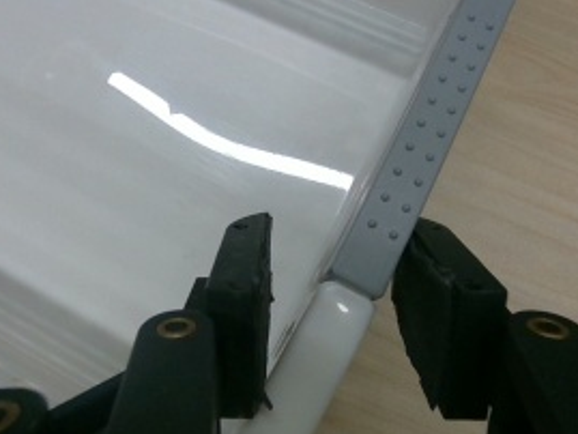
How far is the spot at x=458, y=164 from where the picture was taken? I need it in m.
0.184

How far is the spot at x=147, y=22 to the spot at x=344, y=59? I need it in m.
0.088

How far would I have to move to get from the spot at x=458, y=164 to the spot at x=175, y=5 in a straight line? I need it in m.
0.141

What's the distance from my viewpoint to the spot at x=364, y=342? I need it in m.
0.162

